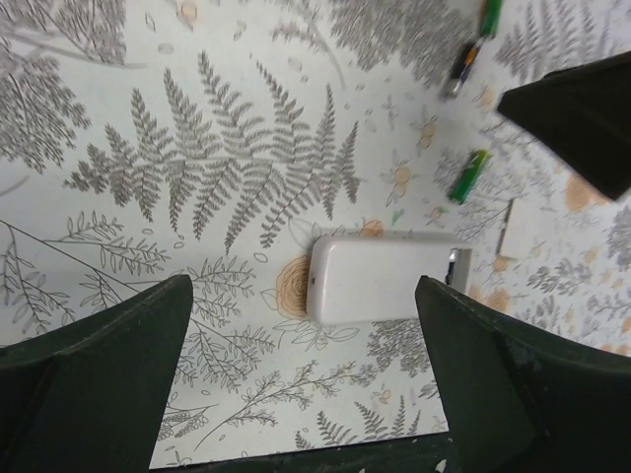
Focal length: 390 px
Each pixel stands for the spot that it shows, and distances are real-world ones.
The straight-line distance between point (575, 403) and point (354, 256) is 16.8 centimetres.
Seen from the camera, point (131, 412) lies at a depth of 10.0 centimetres.
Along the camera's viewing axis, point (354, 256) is 22.9 centimetres out.
